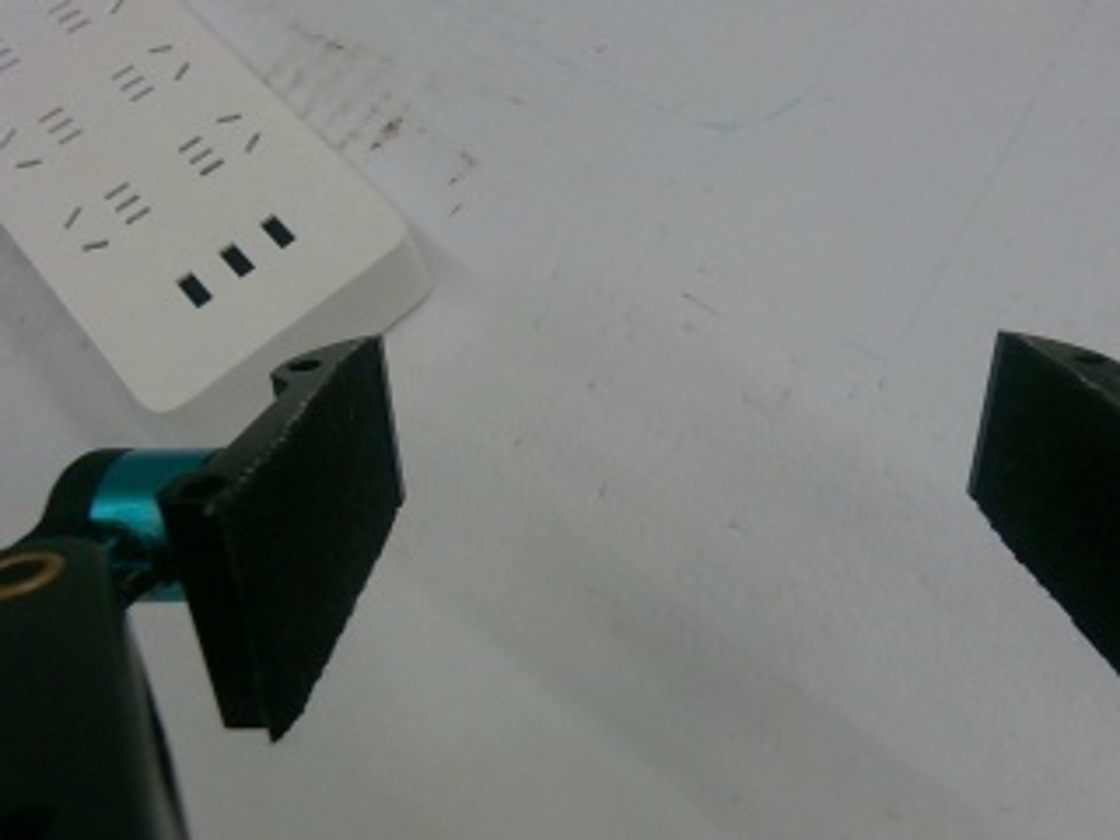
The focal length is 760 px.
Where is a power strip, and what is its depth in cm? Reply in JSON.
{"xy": [131, 173], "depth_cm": 22.4}
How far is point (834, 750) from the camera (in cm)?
18.4
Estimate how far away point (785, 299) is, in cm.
23.2
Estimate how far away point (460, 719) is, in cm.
19.1
